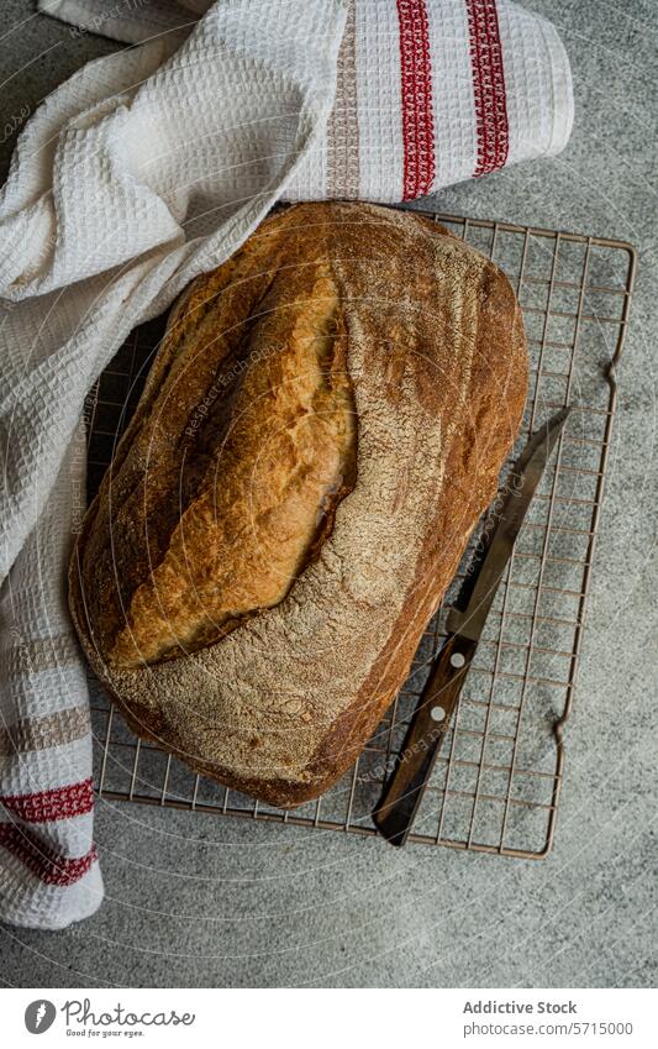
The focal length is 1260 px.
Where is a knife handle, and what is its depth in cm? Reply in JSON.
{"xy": [425, 740], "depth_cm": 59.6}
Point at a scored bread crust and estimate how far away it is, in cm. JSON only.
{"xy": [372, 524], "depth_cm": 52.6}
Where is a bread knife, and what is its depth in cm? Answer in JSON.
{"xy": [462, 638], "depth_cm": 58.4}
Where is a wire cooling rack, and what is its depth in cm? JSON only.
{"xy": [528, 598], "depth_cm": 63.6}
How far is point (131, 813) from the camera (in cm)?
63.4
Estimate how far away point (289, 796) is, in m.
0.559
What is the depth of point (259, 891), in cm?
63.7
